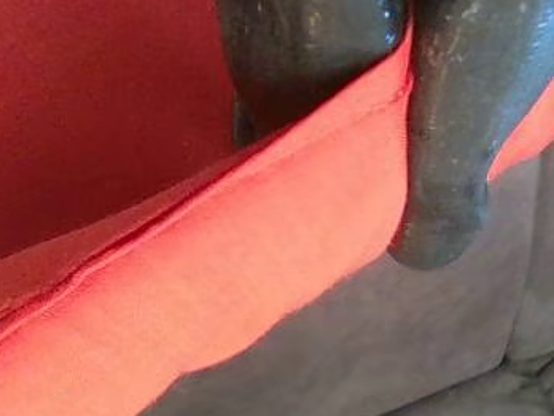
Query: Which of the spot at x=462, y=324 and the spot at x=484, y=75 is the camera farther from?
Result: The spot at x=462, y=324 is deeper.
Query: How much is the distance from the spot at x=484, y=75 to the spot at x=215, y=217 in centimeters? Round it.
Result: Around 3 centimetres.
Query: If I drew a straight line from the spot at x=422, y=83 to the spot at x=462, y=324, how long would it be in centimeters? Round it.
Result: Best guess: 60 centimetres.
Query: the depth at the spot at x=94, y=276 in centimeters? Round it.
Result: Close to 6 centimetres.
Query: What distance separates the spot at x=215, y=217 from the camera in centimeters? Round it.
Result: Depth: 6 centimetres.
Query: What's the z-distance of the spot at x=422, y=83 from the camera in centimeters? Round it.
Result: The camera is 6 centimetres from the spot at x=422, y=83.
